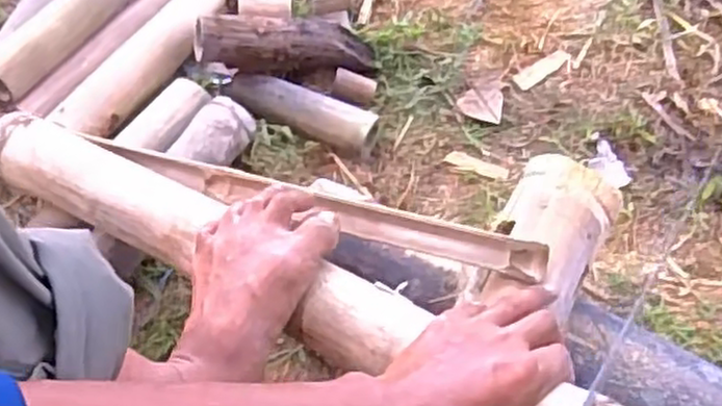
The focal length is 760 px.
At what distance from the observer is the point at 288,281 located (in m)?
0.551

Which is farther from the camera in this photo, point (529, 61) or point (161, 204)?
point (529, 61)

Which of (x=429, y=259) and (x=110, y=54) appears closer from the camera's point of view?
(x=429, y=259)

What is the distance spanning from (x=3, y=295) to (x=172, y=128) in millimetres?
477

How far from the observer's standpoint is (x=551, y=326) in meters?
0.527

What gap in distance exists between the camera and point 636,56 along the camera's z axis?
977mm

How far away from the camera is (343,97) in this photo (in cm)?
90.4

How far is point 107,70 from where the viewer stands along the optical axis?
0.883m

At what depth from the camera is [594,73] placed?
3.169 ft

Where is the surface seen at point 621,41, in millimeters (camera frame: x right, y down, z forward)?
(338, -210, 990)

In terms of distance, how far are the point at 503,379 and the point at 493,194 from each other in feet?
1.382

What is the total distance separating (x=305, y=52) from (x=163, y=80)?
0.569ft

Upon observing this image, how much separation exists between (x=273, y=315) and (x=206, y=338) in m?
0.050

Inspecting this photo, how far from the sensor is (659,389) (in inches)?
25.60

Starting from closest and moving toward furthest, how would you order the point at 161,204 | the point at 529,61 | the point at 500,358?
the point at 500,358 → the point at 161,204 → the point at 529,61

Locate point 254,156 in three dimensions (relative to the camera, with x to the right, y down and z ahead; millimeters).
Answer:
(-123, -53, 880)

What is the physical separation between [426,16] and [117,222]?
1.712ft

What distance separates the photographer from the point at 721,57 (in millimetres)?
972

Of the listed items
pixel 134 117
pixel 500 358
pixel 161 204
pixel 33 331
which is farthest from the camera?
pixel 134 117

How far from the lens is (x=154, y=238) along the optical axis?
0.648 m

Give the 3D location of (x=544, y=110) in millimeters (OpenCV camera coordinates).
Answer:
(226, -113, 940)

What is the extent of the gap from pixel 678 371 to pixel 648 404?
0.043 meters

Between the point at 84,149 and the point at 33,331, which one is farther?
the point at 84,149
